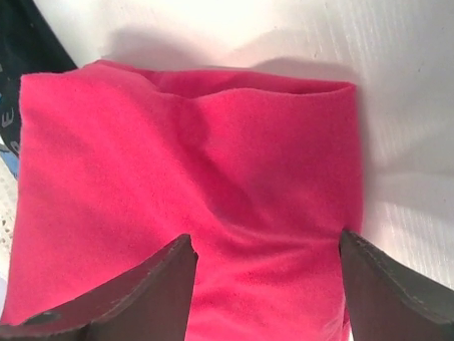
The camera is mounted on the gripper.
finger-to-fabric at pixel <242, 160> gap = 3 centimeters
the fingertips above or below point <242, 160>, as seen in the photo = below
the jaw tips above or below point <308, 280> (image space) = above
